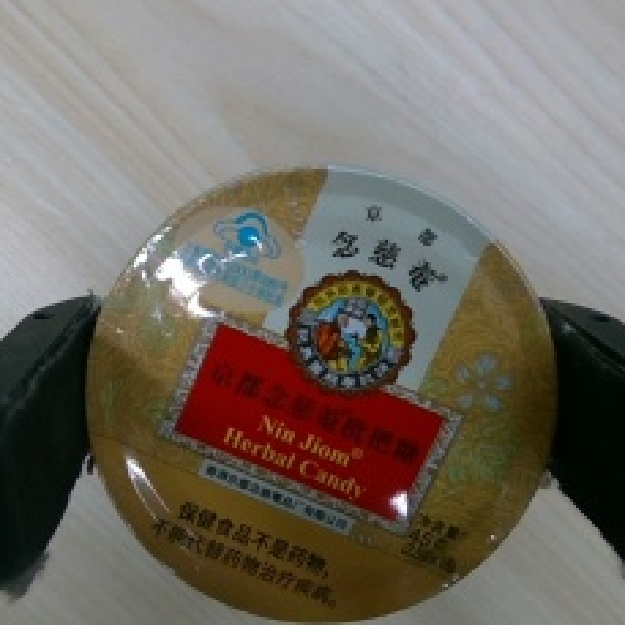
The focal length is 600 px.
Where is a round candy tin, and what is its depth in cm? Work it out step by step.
Location: (320, 394)
Edges: (88, 393), (552, 393)
Apparent size = 552 - 88 = 464 px
Actual size ≈ 6.0 cm
Depth = focal length × actual size / apparent size = 600 × 6.0 / 464 = 7.8 cm
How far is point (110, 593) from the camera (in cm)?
15.6
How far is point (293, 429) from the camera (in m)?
0.08
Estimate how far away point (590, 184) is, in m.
0.15
